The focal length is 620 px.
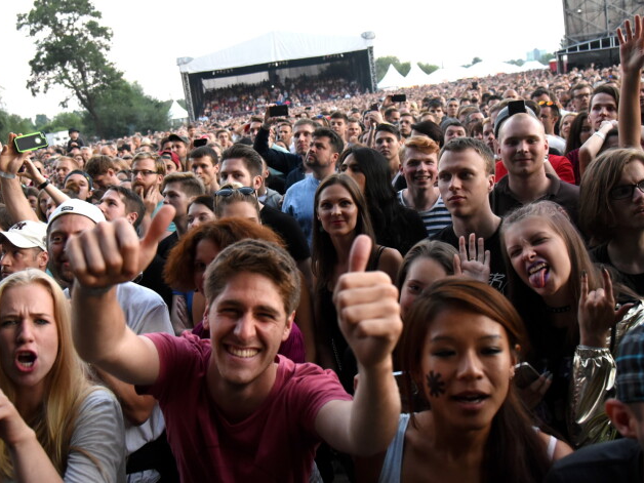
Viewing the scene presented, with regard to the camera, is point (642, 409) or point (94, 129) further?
point (94, 129)

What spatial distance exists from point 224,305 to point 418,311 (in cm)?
65

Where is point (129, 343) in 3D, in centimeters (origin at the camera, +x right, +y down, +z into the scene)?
(-57, 30, 185)

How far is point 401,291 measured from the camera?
9.64ft

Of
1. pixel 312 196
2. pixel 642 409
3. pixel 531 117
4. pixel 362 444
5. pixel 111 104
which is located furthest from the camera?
pixel 111 104

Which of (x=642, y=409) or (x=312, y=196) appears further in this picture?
(x=312, y=196)

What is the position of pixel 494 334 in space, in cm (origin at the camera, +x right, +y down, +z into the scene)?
(55, 30, 199)

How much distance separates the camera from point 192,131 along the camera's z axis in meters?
15.4

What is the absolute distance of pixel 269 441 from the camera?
199cm

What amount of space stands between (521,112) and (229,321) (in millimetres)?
3506

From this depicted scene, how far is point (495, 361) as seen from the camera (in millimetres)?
1957

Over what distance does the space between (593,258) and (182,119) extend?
58.7 metres

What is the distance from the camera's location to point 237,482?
6.61 ft

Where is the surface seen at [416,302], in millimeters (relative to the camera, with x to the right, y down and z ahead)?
(328, 209, 2159)

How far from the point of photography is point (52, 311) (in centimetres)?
241

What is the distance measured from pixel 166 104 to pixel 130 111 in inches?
335

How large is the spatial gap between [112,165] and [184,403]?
19.1 ft

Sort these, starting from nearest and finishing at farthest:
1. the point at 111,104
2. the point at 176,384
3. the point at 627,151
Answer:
the point at 176,384
the point at 627,151
the point at 111,104

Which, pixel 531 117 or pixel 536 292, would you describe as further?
pixel 531 117

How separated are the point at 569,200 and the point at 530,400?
2.06m

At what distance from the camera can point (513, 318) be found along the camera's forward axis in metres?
2.06

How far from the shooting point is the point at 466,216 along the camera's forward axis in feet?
12.2

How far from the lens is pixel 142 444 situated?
2.77 metres
